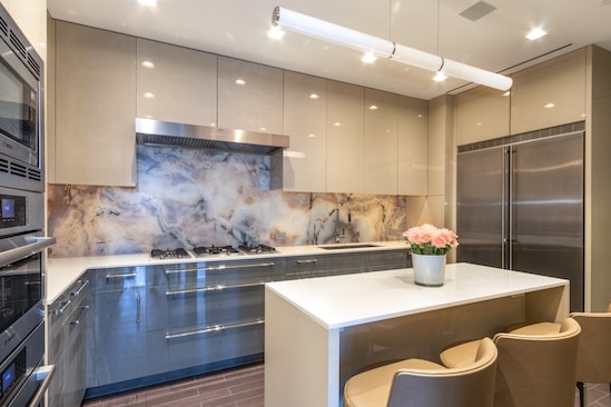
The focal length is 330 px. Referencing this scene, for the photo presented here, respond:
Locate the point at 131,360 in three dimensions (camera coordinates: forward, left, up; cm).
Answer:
(252, 128, -117)

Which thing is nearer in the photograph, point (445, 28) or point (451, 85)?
point (445, 28)

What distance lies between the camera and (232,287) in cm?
283

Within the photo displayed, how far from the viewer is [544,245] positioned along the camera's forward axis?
2.88 metres

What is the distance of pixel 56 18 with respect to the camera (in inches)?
99.0

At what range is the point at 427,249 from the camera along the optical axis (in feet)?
5.81

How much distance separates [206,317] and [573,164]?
10.9ft

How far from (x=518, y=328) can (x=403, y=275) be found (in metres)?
0.69

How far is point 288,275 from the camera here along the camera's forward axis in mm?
3067

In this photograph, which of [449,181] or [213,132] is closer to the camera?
[213,132]

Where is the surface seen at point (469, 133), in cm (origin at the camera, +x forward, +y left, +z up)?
(366, -184, 78)

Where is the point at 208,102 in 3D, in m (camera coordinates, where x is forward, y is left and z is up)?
(2.97, 0.84, 0.88)

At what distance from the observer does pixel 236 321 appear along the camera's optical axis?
2.85 m

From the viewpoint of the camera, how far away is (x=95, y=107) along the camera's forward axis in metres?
2.64

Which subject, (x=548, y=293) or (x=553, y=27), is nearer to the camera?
(x=548, y=293)

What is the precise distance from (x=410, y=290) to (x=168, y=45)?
2.69 m

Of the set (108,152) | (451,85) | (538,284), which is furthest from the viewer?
(451,85)

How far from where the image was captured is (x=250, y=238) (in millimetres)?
3498

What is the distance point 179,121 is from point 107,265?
125 cm

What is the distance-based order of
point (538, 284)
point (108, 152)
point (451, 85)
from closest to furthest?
point (538, 284) → point (108, 152) → point (451, 85)

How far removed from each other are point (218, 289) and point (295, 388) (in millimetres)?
1498

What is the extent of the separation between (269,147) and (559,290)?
2497 mm

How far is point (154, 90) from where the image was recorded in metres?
2.80
